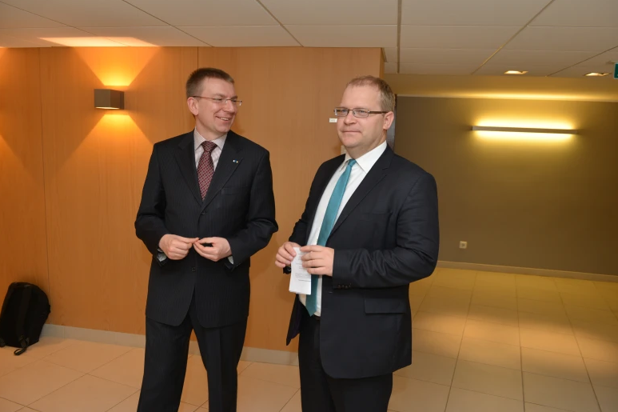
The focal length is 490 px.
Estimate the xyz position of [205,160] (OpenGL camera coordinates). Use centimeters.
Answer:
(-54, 24, -255)

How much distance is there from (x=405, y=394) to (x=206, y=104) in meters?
2.66

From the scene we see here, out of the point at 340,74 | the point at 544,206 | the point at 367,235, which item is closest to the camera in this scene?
the point at 367,235

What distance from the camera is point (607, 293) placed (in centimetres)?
696

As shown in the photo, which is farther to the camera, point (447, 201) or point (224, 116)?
point (447, 201)

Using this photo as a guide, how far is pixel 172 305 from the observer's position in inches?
95.1

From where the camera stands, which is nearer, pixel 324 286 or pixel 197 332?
pixel 324 286

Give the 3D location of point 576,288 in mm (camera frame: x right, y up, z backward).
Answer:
(3922, -1210, -7158)

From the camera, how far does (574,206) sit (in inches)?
301

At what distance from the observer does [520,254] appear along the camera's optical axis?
25.8ft

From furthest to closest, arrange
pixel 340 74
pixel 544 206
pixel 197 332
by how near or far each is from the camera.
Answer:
1. pixel 544 206
2. pixel 340 74
3. pixel 197 332

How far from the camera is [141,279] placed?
4.33 metres

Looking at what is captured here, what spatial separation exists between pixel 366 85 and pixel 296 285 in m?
0.86

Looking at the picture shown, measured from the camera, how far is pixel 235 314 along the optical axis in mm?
2518

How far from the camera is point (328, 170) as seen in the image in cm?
232

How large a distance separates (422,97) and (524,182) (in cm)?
211

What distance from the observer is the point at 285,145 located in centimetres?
402

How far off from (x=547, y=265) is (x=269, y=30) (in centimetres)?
642

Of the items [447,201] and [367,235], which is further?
[447,201]

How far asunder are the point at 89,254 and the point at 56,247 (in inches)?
13.1

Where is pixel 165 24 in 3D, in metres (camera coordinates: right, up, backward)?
(-0.96, 1.21, -3.24)

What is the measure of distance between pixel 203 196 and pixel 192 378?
6.50ft

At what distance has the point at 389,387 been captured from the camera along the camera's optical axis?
205cm
